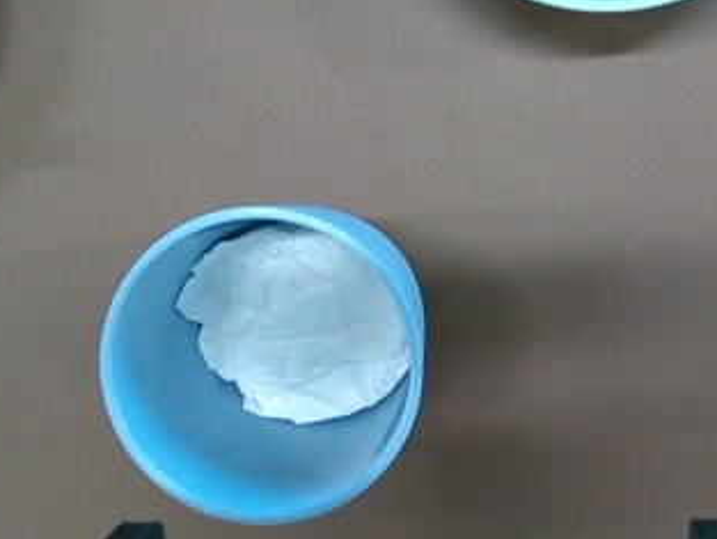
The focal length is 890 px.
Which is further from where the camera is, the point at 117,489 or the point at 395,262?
the point at 117,489

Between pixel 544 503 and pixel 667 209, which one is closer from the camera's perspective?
pixel 667 209

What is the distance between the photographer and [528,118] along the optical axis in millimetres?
305

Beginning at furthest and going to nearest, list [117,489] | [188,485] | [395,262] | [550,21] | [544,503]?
[117,489] → [544,503] → [550,21] → [395,262] → [188,485]

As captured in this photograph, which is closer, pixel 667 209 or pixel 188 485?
pixel 188 485

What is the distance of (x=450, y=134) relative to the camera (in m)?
0.310

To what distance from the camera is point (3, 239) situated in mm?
338

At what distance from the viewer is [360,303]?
27.9 centimetres

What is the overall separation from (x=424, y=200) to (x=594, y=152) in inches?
2.45

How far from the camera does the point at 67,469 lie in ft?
1.138

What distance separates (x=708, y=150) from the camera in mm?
297

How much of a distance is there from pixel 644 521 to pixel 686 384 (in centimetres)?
5.3

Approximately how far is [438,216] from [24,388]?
163mm

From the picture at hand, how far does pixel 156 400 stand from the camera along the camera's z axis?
25.3 centimetres

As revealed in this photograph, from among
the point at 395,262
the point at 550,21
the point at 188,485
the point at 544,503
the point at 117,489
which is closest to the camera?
the point at 188,485

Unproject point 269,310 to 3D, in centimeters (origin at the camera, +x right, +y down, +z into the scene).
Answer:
(-2.7, 1.2, 28.5)

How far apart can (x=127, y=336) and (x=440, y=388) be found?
124mm

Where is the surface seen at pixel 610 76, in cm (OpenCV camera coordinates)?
(8.8, -6.7, 29.9)

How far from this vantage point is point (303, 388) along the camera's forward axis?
0.943 ft

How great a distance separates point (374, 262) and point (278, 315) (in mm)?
52

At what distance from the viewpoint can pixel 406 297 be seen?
250 mm

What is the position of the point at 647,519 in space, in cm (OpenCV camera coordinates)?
(10.5, 9.1, 31.9)

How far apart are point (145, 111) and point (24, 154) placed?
0.046 meters
